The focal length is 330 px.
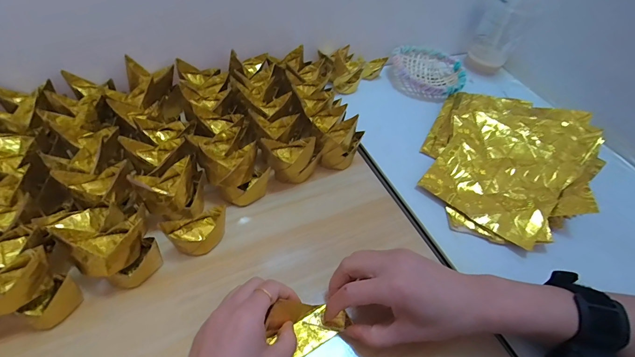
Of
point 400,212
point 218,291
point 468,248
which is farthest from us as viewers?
point 400,212

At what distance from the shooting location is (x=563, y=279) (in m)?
0.293

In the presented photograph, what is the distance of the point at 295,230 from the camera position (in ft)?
1.188

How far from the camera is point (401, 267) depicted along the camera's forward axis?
26.2cm

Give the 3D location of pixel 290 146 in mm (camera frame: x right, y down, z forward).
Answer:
(-31, -37, 374)

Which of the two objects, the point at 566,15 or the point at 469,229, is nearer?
the point at 469,229

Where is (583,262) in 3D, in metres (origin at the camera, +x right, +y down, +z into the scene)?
(0.318, 0.100, 0.391)

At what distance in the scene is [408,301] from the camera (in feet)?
0.820

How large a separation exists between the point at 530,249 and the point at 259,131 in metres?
0.324

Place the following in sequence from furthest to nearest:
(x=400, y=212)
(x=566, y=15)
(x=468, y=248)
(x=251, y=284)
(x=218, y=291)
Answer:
(x=566, y=15) → (x=400, y=212) → (x=468, y=248) → (x=218, y=291) → (x=251, y=284)

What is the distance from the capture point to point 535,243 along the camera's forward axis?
356mm

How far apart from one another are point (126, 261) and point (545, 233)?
42.4 centimetres

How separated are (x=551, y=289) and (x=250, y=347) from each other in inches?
10.13

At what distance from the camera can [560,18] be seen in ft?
1.477

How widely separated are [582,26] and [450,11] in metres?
0.249

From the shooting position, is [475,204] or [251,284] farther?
[475,204]

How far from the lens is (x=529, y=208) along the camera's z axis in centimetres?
37.5

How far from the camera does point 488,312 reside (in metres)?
0.252

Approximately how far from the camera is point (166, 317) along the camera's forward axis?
0.944 feet

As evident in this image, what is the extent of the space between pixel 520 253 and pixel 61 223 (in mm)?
453

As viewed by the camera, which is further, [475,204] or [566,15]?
[566,15]

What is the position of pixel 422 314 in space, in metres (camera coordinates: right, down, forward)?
(0.080, 0.104, 0.250)

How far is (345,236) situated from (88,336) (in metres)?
0.251
